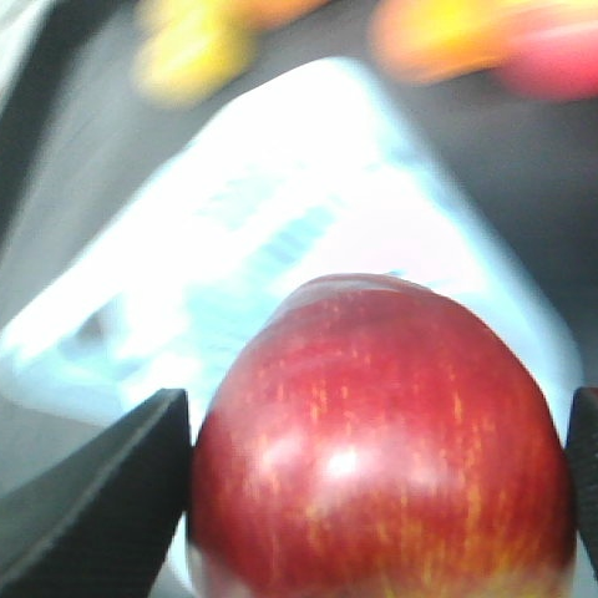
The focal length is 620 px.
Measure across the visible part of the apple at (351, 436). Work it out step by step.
True size ≈ 6.5 cm
Opposite edges: (198, 436), (557, 436)
Size in the image = 557 − 198 = 359 px
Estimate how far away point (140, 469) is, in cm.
9.5
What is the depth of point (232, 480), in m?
0.101
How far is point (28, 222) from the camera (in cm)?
82.4
